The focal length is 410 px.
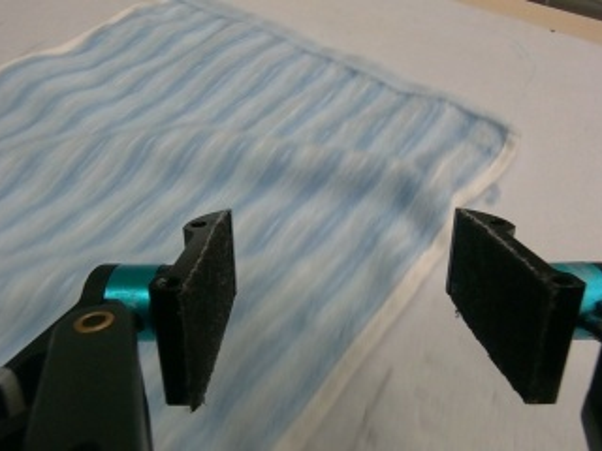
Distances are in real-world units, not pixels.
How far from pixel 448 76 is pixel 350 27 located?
0.08 metres

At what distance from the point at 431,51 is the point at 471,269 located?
0.21 m

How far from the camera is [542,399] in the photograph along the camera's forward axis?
7.1cm

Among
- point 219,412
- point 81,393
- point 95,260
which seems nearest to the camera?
point 81,393

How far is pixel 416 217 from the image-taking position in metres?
0.18

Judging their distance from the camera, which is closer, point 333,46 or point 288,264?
point 288,264

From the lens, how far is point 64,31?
267 millimetres

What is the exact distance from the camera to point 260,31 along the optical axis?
0.882 ft

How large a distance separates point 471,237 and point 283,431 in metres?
0.09

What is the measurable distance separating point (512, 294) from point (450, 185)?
0.415ft

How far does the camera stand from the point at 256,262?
0.17 m

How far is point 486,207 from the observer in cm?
18.7

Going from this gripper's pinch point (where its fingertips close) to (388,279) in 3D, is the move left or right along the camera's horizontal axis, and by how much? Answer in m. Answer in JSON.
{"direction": "right", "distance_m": 0.027}

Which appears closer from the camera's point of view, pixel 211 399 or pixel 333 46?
pixel 211 399

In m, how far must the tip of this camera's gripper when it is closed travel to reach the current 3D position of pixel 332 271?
0.06

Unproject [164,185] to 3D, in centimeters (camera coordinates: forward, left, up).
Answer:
(19.2, 6.4, 1.9)

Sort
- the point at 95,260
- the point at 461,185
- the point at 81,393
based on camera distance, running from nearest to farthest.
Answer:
1. the point at 81,393
2. the point at 95,260
3. the point at 461,185

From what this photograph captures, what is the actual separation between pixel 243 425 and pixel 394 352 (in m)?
0.06

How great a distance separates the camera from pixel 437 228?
0.590 ft

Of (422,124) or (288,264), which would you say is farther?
(422,124)

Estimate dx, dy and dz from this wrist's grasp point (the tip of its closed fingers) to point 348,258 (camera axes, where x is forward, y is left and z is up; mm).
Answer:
(58, -11, -7)

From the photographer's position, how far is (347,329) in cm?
15.3

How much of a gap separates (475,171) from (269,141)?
0.10m

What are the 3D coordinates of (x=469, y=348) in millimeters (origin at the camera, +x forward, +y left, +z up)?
(150, -62, -45)

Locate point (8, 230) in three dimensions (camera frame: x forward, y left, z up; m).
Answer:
(0.177, 0.127, -0.002)

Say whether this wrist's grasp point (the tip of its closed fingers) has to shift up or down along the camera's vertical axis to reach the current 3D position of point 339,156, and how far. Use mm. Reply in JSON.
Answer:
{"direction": "up", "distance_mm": 41}

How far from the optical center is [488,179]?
19.6 centimetres
